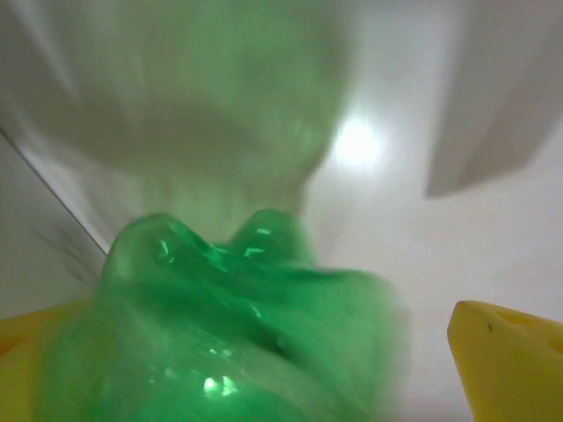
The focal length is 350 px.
pixel column 512, row 25 depth: 6.6 cm.
pixel column 337, row 93 distance from lens: 7.9 cm.
spatial distance pixel column 528, row 248 to pixel column 426, row 350: 8.4 cm.
pixel column 403, row 263 vs pixel column 31, row 104 farther: Pixel column 403, row 263.
